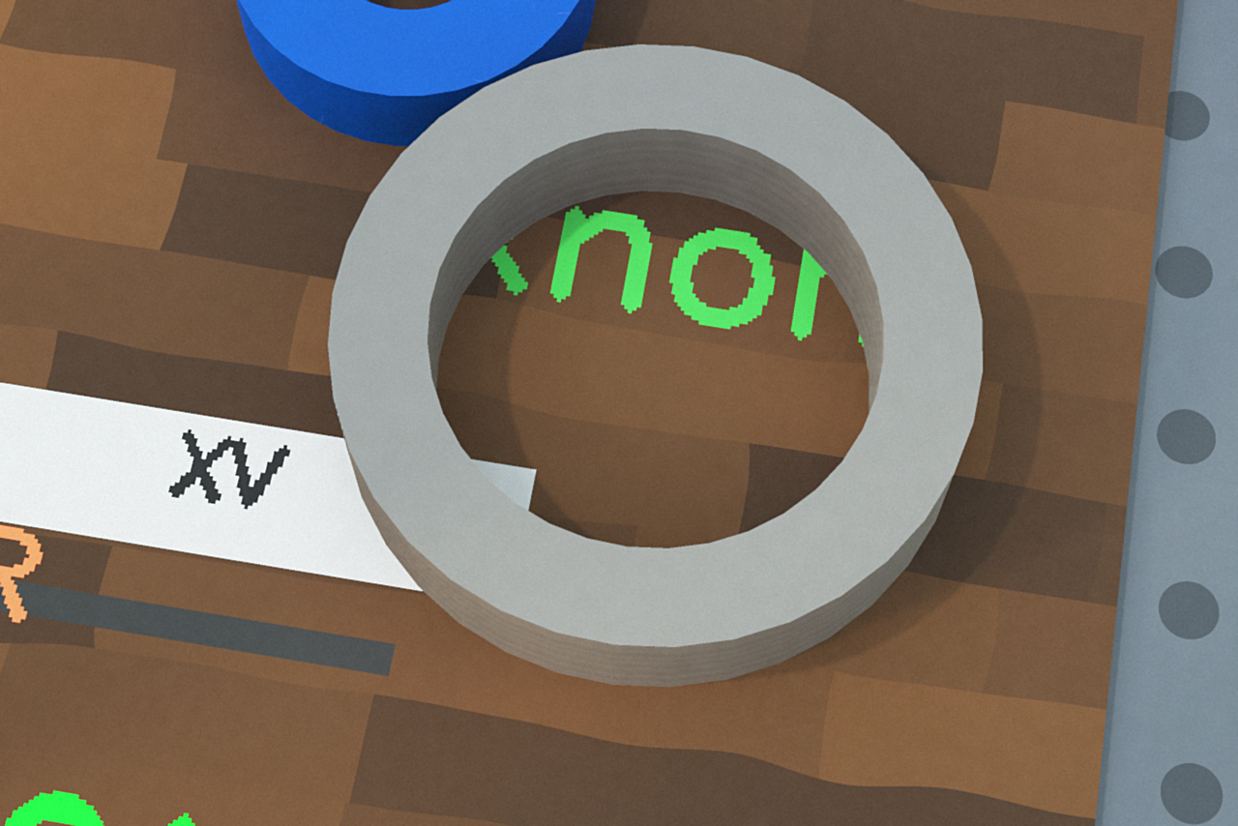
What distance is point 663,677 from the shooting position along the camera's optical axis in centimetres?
41.2

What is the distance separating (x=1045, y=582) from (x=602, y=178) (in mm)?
105

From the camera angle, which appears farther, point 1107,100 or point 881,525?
point 1107,100

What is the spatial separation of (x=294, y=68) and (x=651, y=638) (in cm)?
12.4

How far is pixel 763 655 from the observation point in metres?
0.411

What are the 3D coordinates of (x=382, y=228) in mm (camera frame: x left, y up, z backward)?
(40, 31, -422)

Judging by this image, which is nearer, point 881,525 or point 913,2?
point 881,525

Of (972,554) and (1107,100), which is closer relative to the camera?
(972,554)

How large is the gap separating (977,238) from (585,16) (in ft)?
0.268

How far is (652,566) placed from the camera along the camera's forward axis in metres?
0.400

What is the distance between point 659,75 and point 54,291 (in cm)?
11.4

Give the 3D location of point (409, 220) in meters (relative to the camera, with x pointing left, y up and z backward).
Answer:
(0.035, 0.033, -0.422)

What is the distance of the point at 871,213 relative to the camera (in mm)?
424

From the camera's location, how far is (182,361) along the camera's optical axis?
17.27 inches

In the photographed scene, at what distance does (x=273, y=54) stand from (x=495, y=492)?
0.096 meters

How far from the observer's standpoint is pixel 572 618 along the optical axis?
0.397m

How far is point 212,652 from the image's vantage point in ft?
1.376

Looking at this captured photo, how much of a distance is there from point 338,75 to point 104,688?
11.3cm

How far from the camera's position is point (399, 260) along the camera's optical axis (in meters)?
0.420

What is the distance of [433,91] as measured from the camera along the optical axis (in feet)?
1.434

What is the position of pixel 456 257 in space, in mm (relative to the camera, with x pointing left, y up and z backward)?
(28, 27, -429)
